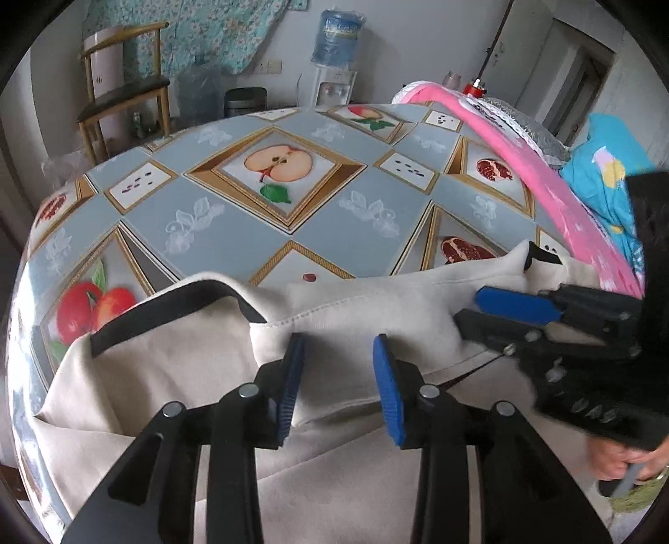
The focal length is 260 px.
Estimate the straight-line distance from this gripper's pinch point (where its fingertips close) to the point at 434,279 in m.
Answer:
0.07

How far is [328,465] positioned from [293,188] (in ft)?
0.67

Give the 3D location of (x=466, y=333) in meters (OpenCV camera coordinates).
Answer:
(0.073, 0.029, 0.127)

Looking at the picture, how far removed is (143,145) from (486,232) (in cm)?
41.8

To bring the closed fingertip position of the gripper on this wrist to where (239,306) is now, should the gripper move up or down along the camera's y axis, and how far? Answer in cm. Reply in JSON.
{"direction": "up", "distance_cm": 2.3}

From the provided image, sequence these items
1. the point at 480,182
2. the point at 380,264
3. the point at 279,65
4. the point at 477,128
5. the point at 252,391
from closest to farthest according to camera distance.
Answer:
the point at 252,391 < the point at 380,264 < the point at 480,182 < the point at 477,128 < the point at 279,65

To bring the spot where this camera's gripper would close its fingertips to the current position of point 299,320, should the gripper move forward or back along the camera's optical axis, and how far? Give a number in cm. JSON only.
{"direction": "back", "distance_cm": 2.0}

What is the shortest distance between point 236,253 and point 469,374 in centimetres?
16.4

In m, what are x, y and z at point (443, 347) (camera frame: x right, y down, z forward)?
(0.057, 0.035, 0.124)

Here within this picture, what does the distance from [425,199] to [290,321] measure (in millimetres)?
198

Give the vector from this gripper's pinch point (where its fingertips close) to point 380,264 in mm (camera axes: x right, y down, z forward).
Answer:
(33, -47, 50)

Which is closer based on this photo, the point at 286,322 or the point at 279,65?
the point at 286,322

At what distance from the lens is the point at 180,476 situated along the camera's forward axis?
0.04 metres

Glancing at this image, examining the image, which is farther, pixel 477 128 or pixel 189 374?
pixel 477 128

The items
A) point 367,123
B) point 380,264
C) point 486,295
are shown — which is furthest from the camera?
point 367,123

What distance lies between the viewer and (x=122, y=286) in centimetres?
13.1

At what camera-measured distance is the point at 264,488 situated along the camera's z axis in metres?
0.08

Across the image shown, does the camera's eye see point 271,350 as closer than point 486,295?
Yes

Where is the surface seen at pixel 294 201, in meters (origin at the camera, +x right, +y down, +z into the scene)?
(-0.033, -0.065, 0.201)

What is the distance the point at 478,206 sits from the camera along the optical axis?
0.26 m

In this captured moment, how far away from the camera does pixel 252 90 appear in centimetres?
108.8

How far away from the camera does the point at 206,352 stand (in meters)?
0.12

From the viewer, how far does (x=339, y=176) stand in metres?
0.23

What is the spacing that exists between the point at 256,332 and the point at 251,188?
0.14 meters

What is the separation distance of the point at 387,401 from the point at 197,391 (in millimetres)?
91

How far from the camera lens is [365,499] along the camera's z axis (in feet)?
0.28

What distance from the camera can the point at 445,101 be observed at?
0.42 meters
